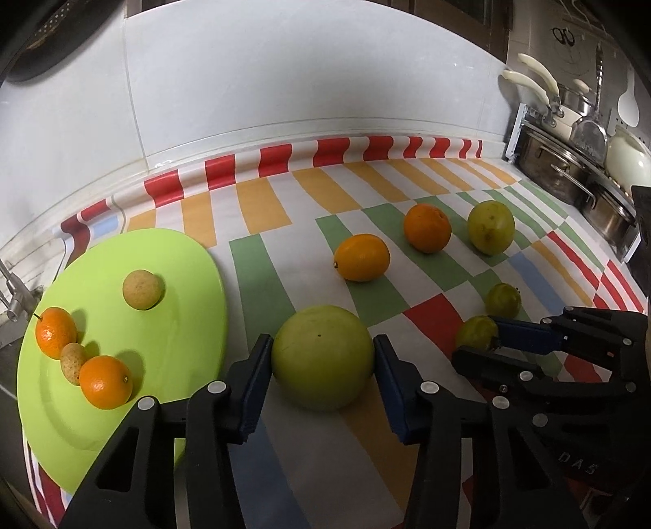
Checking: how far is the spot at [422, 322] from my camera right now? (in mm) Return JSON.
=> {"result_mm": 151}
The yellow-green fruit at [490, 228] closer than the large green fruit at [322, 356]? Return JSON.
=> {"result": false}
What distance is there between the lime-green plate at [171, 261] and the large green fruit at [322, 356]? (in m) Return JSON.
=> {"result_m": 0.140}
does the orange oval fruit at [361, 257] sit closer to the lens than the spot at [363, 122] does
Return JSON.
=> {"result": true}
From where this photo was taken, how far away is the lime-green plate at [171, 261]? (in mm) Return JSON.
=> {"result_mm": 163}
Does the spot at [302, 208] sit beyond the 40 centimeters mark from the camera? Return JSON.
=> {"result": false}
